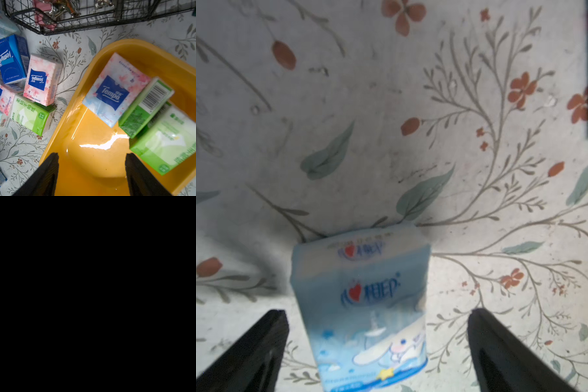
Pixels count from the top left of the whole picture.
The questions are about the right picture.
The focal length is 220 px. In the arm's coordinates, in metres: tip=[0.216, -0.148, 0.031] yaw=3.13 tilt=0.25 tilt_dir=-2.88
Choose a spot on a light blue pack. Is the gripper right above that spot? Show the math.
Light blue pack: pixel (359, 305)
Where the gripper would land: (373, 319)
Error right in the picture ≈ -0.007 m
Error up in the picture ≈ 0.021 m
Picture right, in the arm's axes = (cos(yaw), sin(yaw)) = (cos(3.13), sin(3.13)) = (-1.000, 0.012)
Picture up, in the arm's axes = (-sin(yaw), cos(yaw)) = (-0.012, -1.000)
Move = error right × picture right + error up × picture up = -0.007 × (-1.000, 0.012) + 0.021 × (-0.012, -1.000) = (0.007, -0.021) m
Target = tip + move = (0.216, -0.148) + (0.007, -0.021) = (0.223, -0.169) m
Distance to move = √(0.007² + (-0.021)²) = 0.022 m
Lined up (within 0.02 m)? 0.022 ≥ 0.02, so no
